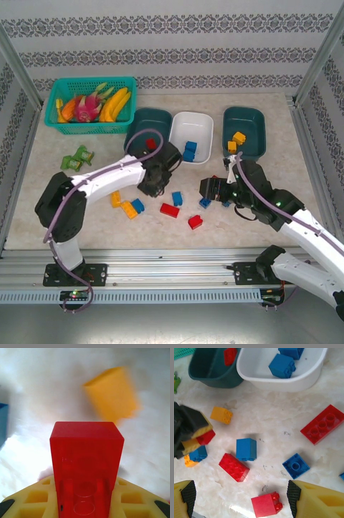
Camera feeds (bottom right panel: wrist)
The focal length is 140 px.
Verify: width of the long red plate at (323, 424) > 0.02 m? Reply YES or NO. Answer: YES
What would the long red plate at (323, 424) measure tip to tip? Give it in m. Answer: 0.06 m
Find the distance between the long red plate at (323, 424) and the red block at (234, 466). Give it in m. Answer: 0.18 m
